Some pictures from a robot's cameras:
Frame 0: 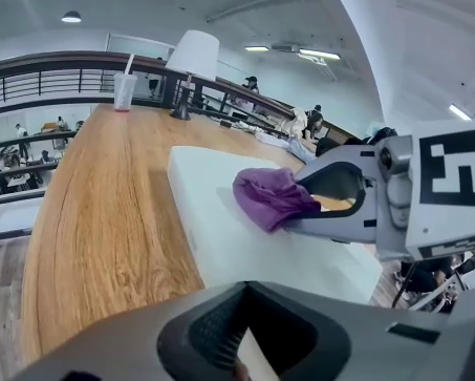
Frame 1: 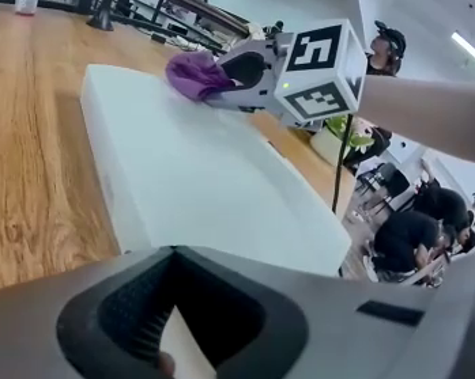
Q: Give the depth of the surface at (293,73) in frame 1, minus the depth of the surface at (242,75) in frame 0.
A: -4829 mm
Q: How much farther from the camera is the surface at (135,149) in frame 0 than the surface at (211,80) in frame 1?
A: 75 mm
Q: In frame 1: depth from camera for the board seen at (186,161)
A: 163 mm
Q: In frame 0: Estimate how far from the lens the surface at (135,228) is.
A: 177 mm
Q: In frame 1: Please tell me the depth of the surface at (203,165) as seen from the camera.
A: 172 mm
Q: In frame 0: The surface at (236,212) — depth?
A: 163 mm
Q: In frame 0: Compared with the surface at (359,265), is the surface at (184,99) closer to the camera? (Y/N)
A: N
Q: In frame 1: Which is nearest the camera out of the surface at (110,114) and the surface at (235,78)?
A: The surface at (110,114)
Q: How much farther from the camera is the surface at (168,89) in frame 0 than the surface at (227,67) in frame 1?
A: 494 mm
